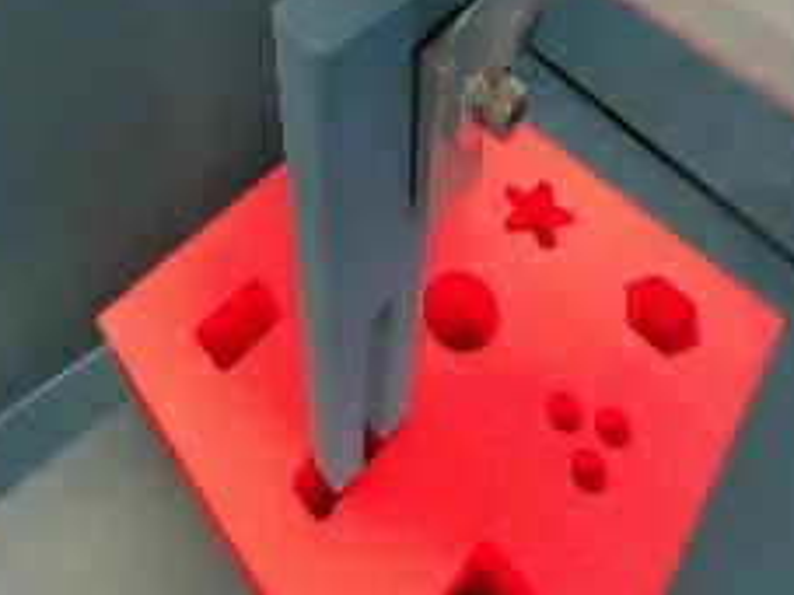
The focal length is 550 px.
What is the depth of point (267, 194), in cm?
28.7
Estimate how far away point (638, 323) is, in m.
0.28
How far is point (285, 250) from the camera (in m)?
0.27
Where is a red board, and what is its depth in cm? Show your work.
Location: (582, 397)
Edge pixels: (259, 590), (679, 242)
Span in the image = sqrt((679 - 259)^2 + (590 - 242)^2) = 545 px
Actual span ≈ 23.2 cm
Distance from the camera = focal length * actual span / span in the image = 550 * 23.2 / 545 = 23.4 cm
